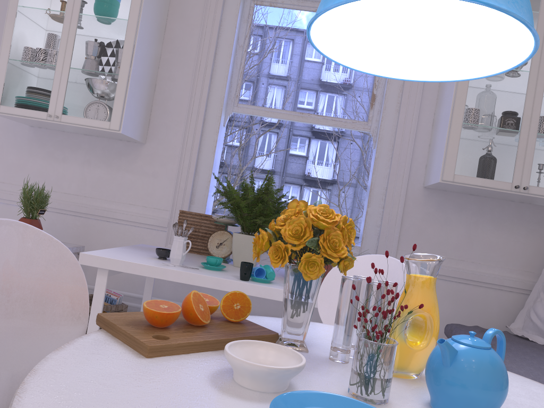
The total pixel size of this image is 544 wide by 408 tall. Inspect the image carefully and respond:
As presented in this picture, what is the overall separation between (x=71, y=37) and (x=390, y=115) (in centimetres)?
198

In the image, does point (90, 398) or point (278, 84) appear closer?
point (90, 398)

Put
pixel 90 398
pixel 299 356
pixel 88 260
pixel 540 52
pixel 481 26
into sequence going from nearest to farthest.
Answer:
pixel 90 398, pixel 299 356, pixel 481 26, pixel 88 260, pixel 540 52

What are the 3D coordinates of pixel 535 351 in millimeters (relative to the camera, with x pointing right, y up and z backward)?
(1240, -695, -2214)

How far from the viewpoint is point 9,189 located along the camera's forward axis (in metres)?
3.16

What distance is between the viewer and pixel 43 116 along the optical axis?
2744 millimetres

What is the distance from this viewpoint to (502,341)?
2.96 ft

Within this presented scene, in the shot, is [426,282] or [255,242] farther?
[255,242]

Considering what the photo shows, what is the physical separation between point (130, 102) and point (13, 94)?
0.69 meters

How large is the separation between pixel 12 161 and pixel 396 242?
2.58m

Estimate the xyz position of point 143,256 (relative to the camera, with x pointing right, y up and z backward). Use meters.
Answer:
(-0.62, -0.25, -2.27)

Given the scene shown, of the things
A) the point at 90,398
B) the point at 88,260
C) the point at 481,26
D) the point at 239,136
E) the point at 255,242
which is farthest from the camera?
the point at 239,136

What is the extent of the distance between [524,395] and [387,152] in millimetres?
2103

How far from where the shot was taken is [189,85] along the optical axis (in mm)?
3076

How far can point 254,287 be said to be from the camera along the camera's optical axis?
1.97 metres

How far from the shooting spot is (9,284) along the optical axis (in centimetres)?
84

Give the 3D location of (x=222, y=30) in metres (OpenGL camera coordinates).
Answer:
(-0.32, 1.15, -3.10)

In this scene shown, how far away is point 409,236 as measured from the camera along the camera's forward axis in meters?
2.91

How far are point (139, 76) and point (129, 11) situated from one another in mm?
366

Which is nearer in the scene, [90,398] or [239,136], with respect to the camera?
[90,398]

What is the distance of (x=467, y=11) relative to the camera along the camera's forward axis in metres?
1.34

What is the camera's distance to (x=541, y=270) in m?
2.83

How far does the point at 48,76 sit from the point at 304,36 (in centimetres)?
162
